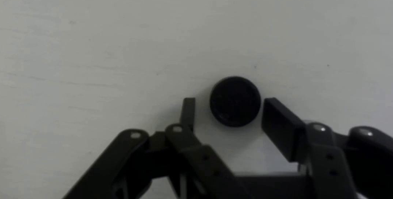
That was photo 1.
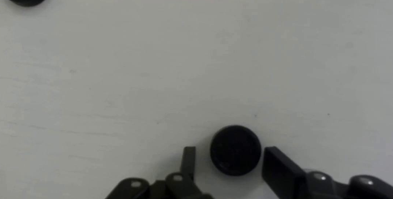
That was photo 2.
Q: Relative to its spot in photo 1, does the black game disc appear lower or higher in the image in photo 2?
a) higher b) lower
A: b
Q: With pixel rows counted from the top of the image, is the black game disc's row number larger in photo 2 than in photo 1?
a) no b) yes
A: b
